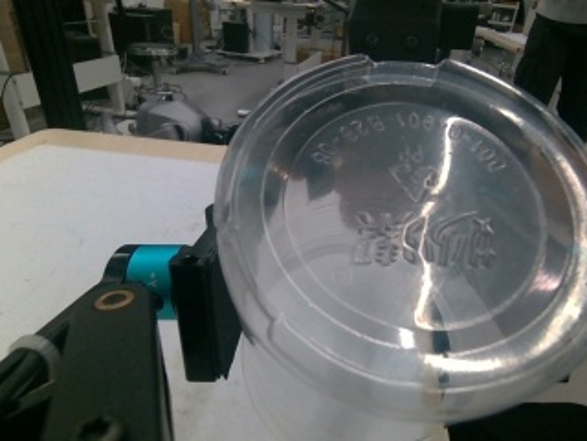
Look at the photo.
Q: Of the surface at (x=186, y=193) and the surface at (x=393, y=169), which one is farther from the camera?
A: The surface at (x=186, y=193).
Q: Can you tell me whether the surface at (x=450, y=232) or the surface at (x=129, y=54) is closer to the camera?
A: The surface at (x=450, y=232).
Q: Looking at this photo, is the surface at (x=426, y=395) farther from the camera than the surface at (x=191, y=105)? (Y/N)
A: N.
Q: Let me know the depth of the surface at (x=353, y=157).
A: 9.9 centimetres.
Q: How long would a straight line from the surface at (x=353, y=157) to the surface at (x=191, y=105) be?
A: 220.4 centimetres.
